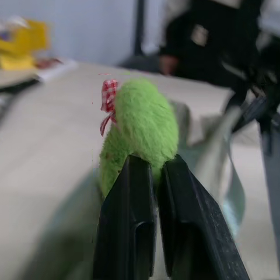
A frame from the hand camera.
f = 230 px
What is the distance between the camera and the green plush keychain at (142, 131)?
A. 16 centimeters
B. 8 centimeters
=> B. 8 centimeters
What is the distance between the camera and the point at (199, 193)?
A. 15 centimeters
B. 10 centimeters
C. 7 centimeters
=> C. 7 centimeters
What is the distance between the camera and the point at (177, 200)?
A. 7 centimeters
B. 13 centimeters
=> A. 7 centimeters
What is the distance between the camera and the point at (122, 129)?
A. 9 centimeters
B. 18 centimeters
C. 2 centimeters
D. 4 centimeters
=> A. 9 centimeters
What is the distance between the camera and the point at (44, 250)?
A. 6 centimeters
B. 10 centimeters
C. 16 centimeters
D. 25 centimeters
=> D. 25 centimeters
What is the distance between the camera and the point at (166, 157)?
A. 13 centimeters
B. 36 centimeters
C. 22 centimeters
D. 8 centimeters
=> D. 8 centimeters
